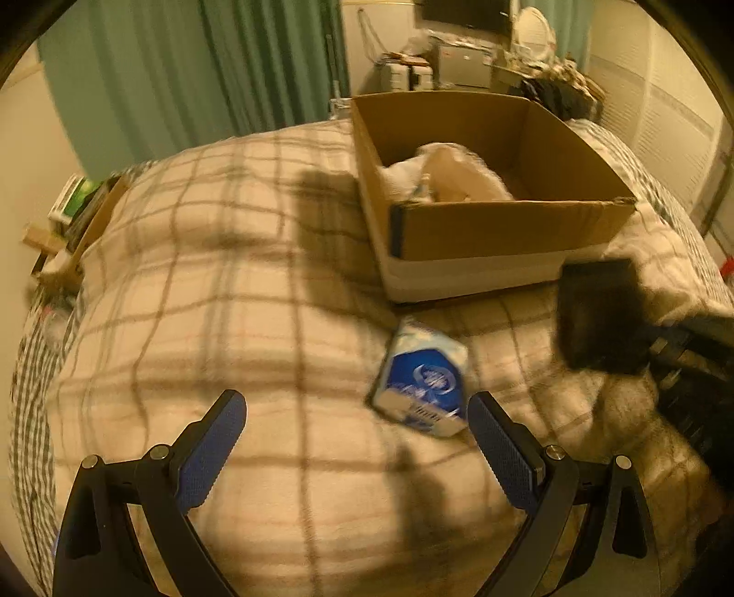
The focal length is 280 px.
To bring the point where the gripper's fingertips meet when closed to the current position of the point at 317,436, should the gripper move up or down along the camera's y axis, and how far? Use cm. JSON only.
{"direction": "down", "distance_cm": 2.3}

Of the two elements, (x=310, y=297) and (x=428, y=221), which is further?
(x=310, y=297)

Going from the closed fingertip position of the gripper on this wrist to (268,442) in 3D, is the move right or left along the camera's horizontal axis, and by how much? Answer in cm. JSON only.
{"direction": "left", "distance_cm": 4.1}

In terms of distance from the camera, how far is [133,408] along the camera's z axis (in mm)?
114

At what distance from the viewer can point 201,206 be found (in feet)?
0.634

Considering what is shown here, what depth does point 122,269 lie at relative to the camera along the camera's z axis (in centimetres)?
17.9

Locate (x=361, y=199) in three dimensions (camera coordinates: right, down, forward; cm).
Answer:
(0.5, -11.3, 26.0)

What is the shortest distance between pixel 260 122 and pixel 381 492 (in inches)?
94.29

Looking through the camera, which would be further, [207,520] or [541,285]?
[541,285]

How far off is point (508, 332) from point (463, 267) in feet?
0.264

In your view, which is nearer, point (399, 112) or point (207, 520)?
point (207, 520)

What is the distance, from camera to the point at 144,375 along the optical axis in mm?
119

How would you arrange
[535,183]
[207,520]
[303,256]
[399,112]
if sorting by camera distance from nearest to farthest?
[207,520] < [303,256] < [399,112] < [535,183]

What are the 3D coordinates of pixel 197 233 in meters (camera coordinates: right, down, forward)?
(-0.123, -0.062, 0.188)

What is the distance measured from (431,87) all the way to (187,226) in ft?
6.151

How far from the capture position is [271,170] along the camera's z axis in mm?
259

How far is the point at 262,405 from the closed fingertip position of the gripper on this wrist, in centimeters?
4.9

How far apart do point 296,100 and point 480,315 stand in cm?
224.0

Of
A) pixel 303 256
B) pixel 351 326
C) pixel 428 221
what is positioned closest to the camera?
pixel 428 221

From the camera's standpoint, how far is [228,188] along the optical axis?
0.215 meters

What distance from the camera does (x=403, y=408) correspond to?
0.471 ft

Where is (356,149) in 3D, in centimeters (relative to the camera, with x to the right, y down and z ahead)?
(0.0, -14.6, 22.0)

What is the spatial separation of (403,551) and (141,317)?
7.98 inches

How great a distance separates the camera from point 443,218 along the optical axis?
0.135 meters

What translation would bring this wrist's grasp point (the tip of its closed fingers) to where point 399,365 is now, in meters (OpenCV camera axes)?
(0.024, -0.006, 0.026)

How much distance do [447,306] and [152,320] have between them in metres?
0.218

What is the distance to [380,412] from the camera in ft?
0.499
